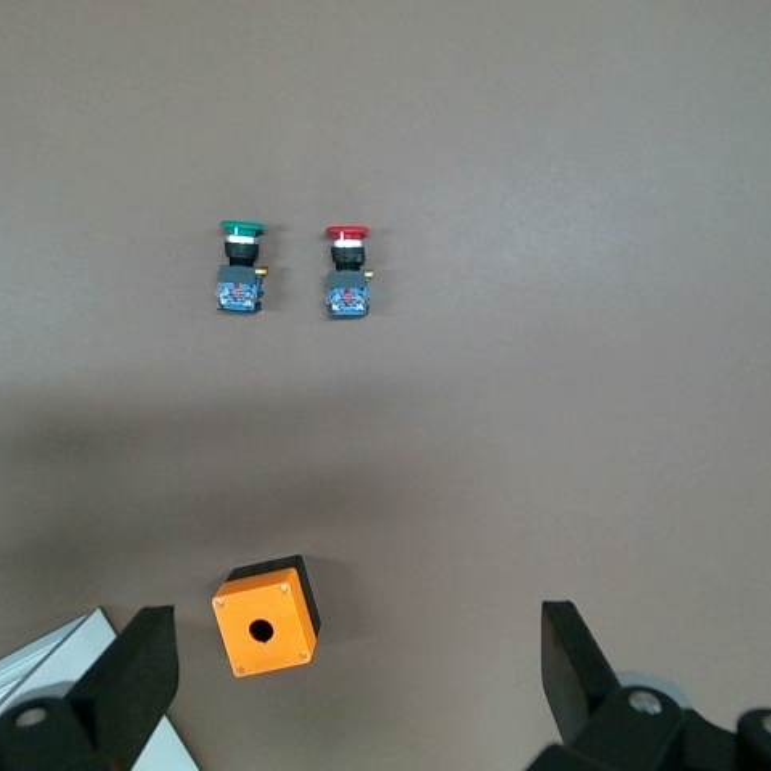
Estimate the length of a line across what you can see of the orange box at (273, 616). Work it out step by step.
Actual size ≈ 8.6 cm
Opposite edges: (219, 628), (314, 608)
Size in pixels = √((314 − 219)² + (628 − 608)²) = 97 px
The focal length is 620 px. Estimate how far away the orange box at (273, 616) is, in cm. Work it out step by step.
Distance = focal length × actual size / size in pixels = 620 × 8.6 / 97 = 55.0 cm
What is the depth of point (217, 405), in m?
0.586
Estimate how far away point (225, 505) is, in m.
0.599
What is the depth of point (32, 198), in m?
0.564
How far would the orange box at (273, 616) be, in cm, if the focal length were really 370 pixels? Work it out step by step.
Distance = focal length × actual size / size in pixels = 370 × 8.6 / 97 = 32.8 cm
